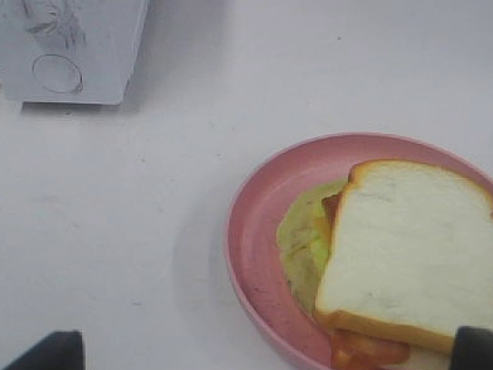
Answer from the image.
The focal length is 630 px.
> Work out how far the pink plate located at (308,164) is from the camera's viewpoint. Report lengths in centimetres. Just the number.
48.2
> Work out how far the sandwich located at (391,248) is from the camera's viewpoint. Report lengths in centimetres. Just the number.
38.6
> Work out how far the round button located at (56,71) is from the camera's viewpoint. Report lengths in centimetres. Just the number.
48.8
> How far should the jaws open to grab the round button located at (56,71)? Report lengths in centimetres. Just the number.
3.6
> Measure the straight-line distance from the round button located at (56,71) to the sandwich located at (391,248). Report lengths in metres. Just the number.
0.291
